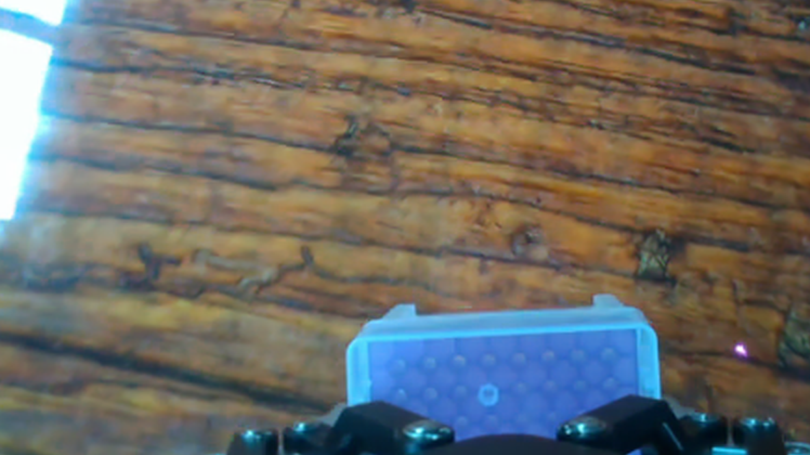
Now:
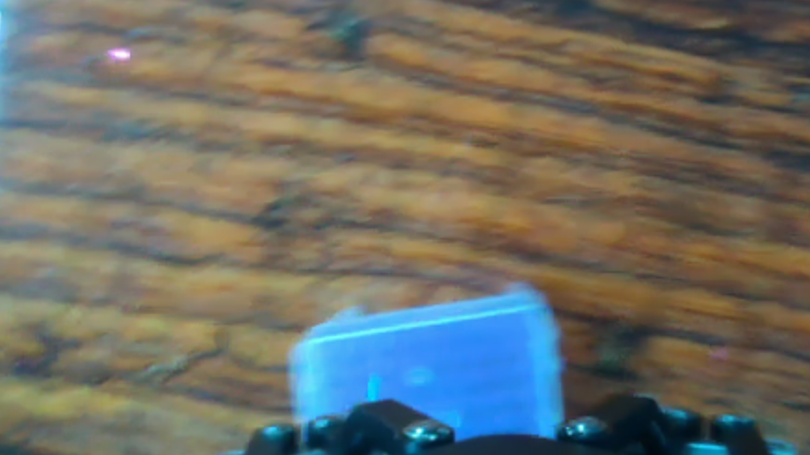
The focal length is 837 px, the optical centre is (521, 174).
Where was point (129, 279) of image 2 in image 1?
[220, 202]
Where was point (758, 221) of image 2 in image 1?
[775, 138]
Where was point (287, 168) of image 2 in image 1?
[355, 101]
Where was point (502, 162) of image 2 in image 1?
[543, 92]
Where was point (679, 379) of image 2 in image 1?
[714, 283]
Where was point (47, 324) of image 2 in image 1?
[149, 244]
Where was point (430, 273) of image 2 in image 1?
[485, 192]
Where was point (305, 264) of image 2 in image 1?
[376, 186]
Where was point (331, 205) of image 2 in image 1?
[396, 133]
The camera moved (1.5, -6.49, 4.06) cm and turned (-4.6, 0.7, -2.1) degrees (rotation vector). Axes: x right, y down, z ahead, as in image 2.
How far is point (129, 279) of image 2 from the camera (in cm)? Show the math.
In image 1: (220, 202)
Lens distortion: small
Without the rotation = (220, 202) rotated by (4.6, -0.7, 2.1) degrees = (208, 123)
Parallax in y = 123 - 279 = -156 px
Pixels from centre = 123 - 174 = -51 px
Depth = (focal length · move down - pixels from centre · move ahead) / parallax = (837 · (-6.49) - (-51) · 4.06) / (-156) = (-5432.13 - (-207.06)) / (-156) = -5225.07 / (-156) = 33.5 cm
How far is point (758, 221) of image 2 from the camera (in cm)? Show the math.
In image 1: (775, 138)
Lens distortion: small
Without the rotation = (775, 138) rotated by (4.6, -0.7, 2.1) degrees = (768, 80)
Parallax in y = 80 - 221 = -141 px
Pixels from centre = 80 - 174 = -94 px
Depth = (focal length · move down - pixels from centre · move ahead) / parallax = (837 · (-6.49) - (-94) · 4.06) / (-141) = (-5432.13 - (-381.64)) / (-141) = -5050.49 / (-141) = 35.8 cm
